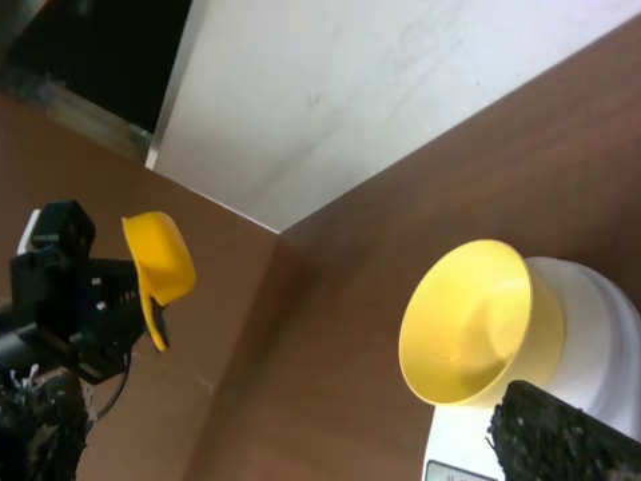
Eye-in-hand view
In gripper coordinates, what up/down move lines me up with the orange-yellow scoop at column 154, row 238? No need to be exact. 0.04 m down.
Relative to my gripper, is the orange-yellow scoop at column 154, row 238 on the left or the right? Left.
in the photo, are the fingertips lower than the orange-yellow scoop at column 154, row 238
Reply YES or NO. YES.
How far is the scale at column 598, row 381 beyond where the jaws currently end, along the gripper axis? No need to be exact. 0.12 m.
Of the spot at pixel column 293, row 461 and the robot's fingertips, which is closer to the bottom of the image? The spot at pixel column 293, row 461.
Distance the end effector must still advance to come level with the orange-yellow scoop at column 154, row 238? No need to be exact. 0.18 m.
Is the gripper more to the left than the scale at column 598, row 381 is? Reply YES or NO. YES.
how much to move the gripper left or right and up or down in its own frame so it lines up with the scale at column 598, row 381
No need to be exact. 0.17 m right, 0.10 m down.
